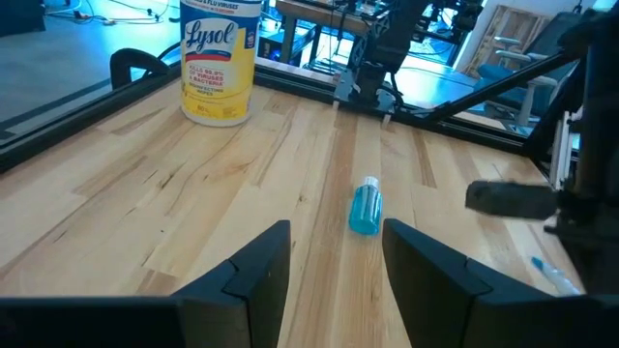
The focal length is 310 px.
How wide does the hand have to open to take the teal tube? -> 1.4 inches.
what is distance of the teal tube to the camera -> 14.5 inches.
